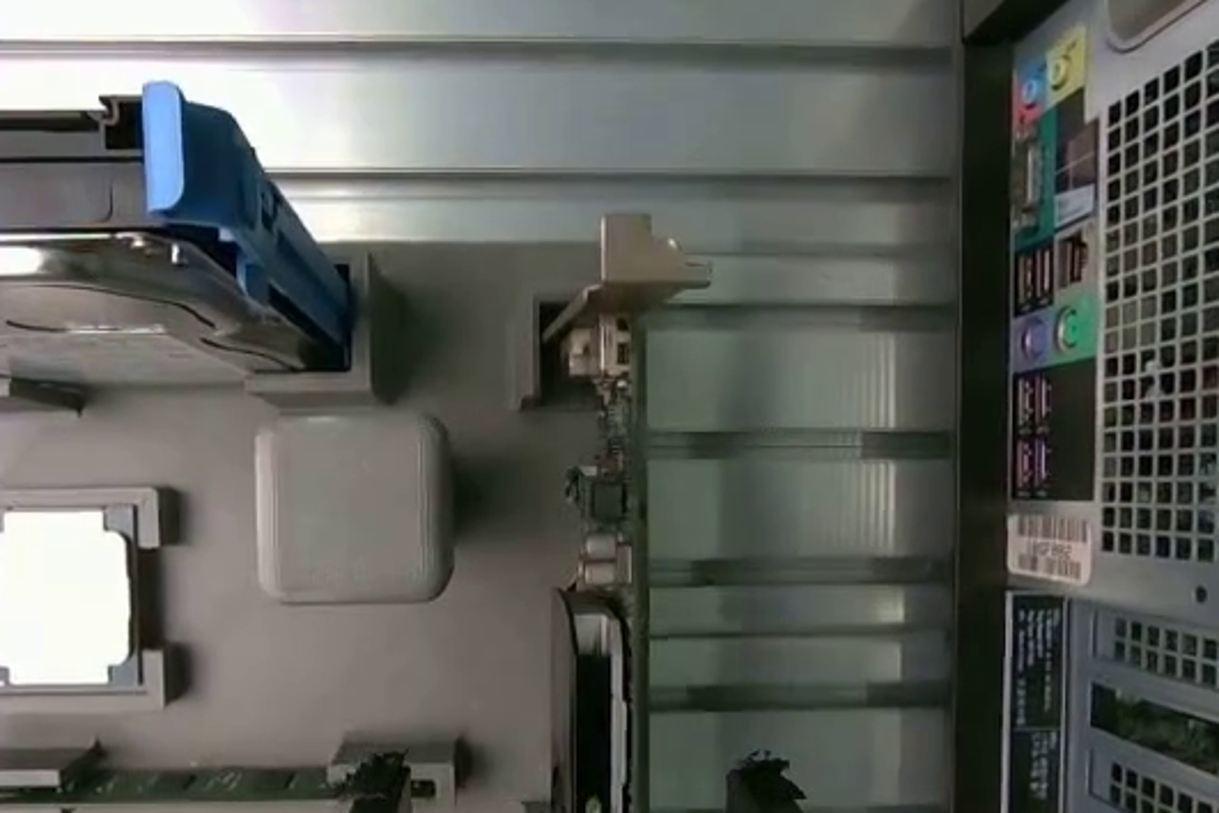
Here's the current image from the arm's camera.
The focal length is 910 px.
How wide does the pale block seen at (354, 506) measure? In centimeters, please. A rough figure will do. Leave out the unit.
3
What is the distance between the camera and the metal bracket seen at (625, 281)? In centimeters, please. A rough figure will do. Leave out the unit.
15
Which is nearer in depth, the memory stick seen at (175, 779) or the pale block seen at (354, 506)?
pale block
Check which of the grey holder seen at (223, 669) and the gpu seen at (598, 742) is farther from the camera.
grey holder
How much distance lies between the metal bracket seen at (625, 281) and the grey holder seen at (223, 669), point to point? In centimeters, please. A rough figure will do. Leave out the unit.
18
